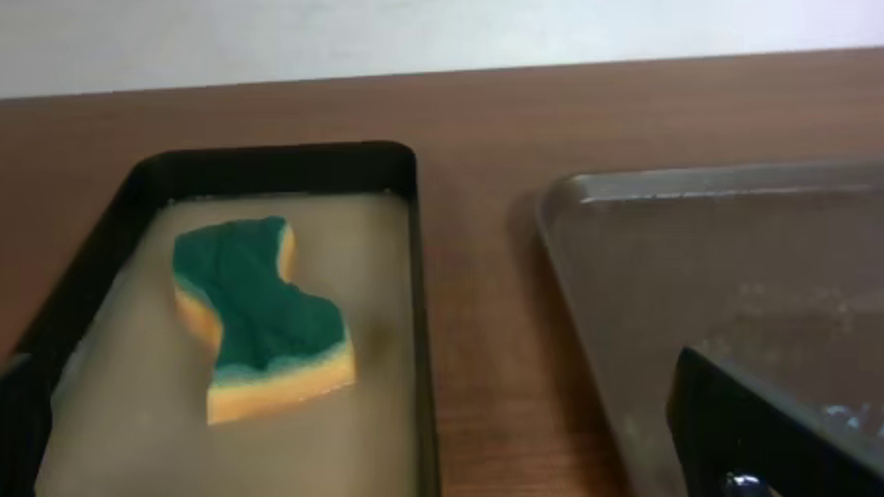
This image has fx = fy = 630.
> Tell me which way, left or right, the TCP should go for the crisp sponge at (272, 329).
Left, as far as I can tell.
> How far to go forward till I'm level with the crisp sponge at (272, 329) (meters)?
0.160 m more.
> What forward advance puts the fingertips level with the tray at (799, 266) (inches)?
8.4 in more.
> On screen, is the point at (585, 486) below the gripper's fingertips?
Yes.
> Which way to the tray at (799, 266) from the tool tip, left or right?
Right.
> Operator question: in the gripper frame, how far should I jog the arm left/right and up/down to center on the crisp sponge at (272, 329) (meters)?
The gripper should go 0.042 m to the left and 0.127 m down.
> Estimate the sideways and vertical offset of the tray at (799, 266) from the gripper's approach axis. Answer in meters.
Aligning the claw with the tray at (799, 266) in gripper coordinates takes 0.240 m to the right and 0.130 m down.
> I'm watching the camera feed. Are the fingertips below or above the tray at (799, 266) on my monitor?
The fingertips appear below the tray at (799, 266) in the picture.
